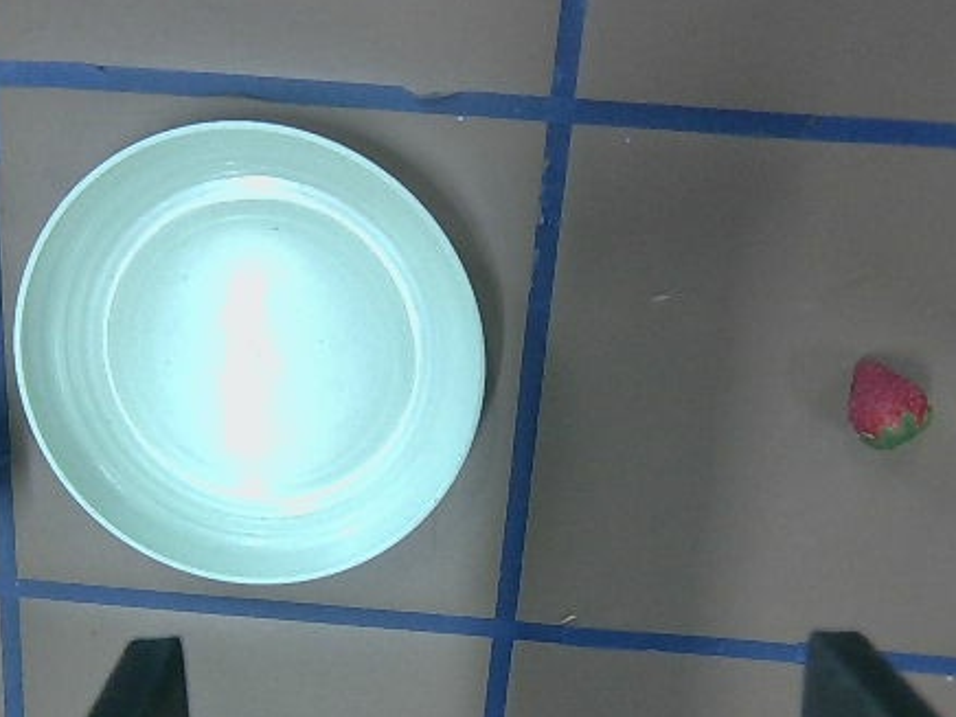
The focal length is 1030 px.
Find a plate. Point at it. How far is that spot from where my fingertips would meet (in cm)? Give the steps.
Where the fingertips would meet: at (492, 655), depth: about 15.9 cm
Plate: at (248, 338), depth: about 44.0 cm
Forward = object depth - fingertip depth = 44.0 - 15.9 = 28.1 cm
Right of the fingertips: about -8.4 cm
Down from the fingertips: about -6.8 cm
Total distance = sqrt(forward^2 + right^2 + down^2) = sqrt(28.1^2 + (-8.4)^2 + (-6.8)^2) = 30.1 cm
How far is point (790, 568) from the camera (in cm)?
46.6
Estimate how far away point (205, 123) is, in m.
0.40
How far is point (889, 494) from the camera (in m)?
0.45
